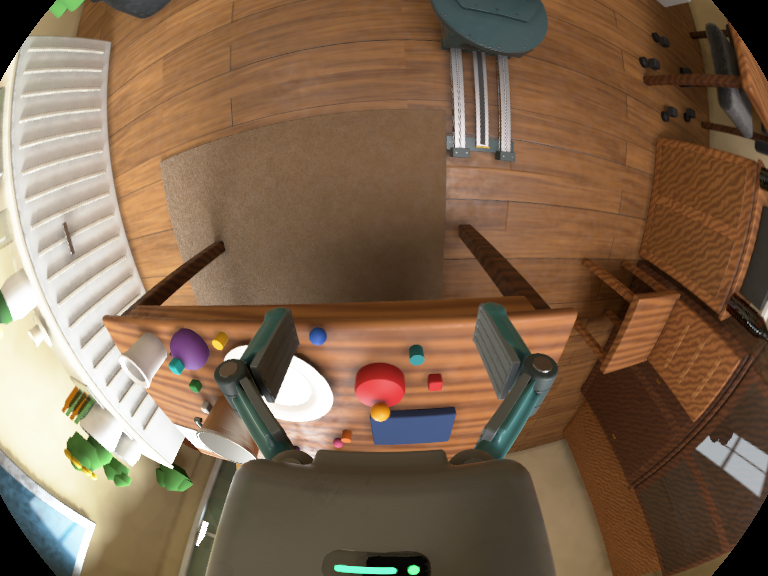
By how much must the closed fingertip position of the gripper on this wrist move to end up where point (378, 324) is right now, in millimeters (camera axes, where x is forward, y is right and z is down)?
(316, -10, 44)

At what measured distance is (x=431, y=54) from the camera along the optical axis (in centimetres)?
74.0

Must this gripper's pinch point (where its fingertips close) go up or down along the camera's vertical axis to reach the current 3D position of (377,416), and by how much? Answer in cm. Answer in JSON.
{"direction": "down", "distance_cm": 21.6}

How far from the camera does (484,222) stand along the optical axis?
1.088 m

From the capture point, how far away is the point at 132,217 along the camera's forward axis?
1.035 m

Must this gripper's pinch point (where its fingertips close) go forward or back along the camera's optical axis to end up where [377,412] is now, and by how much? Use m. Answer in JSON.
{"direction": "forward", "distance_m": 0.309}

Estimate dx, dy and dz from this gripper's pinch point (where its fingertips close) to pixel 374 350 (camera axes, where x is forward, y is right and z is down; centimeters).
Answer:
(33.8, -1.8, 9.5)

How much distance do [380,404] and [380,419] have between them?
0.029 metres

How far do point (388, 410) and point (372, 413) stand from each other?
0.099 ft

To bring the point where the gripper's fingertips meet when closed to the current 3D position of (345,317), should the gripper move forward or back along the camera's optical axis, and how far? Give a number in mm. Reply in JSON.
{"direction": "forward", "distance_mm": 385}

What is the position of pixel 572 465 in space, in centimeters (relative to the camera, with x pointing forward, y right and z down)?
(188.6, 206.8, 194.7)

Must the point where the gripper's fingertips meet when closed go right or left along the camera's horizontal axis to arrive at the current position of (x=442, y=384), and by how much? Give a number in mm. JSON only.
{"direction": "right", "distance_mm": 114}

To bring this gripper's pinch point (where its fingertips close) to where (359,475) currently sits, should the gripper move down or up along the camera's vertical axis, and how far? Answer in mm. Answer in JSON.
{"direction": "down", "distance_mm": 21}

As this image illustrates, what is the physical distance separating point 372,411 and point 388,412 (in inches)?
1.17

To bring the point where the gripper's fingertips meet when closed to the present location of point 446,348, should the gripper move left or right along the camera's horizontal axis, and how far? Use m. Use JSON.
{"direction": "right", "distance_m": 0.115}

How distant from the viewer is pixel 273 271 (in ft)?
3.936

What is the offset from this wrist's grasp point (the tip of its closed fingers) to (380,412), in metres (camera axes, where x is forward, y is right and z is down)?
(0.308, -0.007, 0.208)

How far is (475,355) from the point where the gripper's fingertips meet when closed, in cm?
40.4

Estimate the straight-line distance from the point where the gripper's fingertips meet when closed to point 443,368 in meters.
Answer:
0.405

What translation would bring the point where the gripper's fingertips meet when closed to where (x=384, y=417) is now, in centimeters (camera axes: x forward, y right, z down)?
(30.9, 0.0, 21.9)
